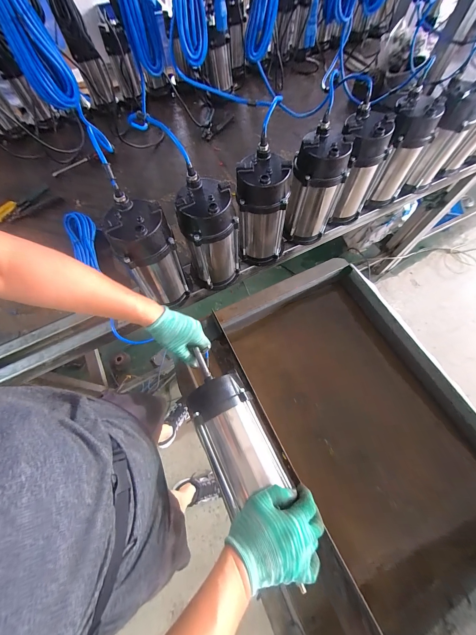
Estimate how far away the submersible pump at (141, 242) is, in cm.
55.0
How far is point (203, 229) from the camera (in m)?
0.53
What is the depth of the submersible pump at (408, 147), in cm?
67.7
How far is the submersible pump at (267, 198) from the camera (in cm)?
60.7
